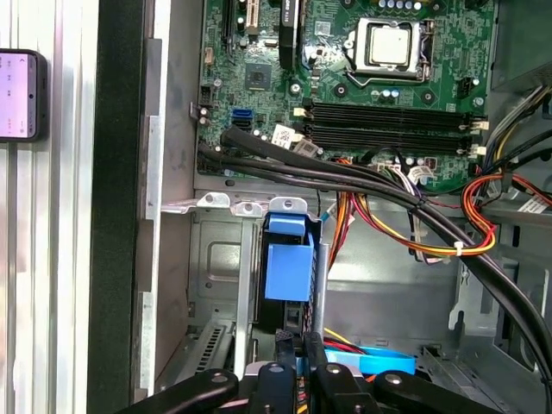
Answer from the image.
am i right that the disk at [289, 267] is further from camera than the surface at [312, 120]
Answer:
No
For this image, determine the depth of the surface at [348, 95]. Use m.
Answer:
0.292 m
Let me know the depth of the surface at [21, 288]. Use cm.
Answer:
32.2 cm
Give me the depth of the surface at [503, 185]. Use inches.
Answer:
10.0 in
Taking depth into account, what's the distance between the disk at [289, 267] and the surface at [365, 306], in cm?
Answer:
18.9 cm
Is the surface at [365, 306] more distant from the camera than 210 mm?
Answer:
Yes
